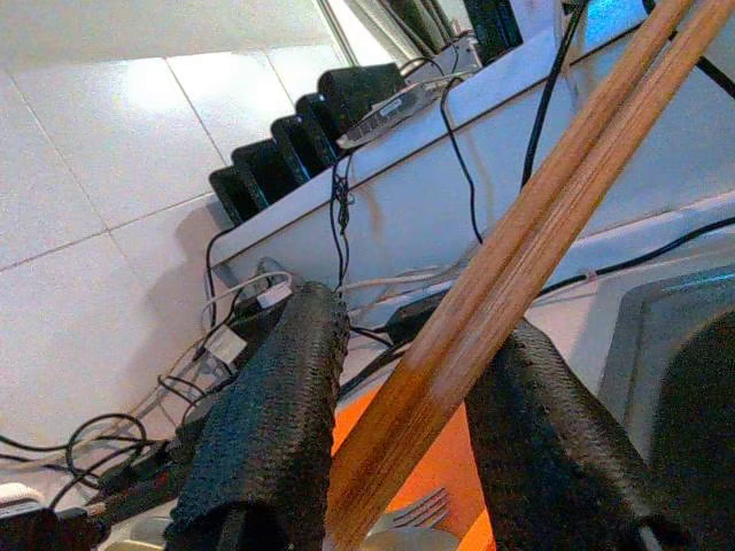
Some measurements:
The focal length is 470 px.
How far away does the point at (x=77, y=105) sit from the point where this was shot? Somewhere near 75.3cm.
I want the one farther from the camera, the point at (x=608, y=258) or the point at (x=393, y=290). The point at (x=393, y=290) is further away.
From the camera, how far is the point at (x=643, y=433)? Around 25.8cm.
